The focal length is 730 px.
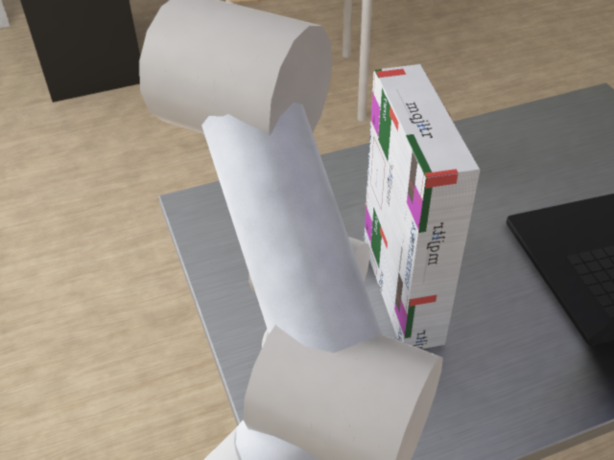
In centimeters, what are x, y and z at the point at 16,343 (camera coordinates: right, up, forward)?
(-68.4, -26.8, 172.1)

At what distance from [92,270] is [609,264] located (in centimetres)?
131.9

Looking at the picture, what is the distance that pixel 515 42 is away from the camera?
8.680 ft

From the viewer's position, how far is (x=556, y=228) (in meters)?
1.036

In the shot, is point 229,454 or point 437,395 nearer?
point 229,454

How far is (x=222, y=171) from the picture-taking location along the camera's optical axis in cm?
47.6

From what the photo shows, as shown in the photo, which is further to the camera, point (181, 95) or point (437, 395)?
point (437, 395)

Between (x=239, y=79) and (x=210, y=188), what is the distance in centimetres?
68.2

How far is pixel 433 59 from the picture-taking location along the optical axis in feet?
8.434

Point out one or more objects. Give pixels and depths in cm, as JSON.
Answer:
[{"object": "box", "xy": [416, 203], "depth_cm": 74.2}]

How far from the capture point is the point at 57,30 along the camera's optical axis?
2.254 metres

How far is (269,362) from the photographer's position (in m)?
0.443

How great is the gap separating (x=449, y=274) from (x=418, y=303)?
0.174 ft

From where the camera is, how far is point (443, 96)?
2.412 m

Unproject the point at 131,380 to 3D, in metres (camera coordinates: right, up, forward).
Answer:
(-0.395, -0.341, 1.643)

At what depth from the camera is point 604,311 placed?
3.046 ft

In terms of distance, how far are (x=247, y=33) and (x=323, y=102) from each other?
0.294ft

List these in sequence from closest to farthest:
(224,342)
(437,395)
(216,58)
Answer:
(216,58)
(437,395)
(224,342)
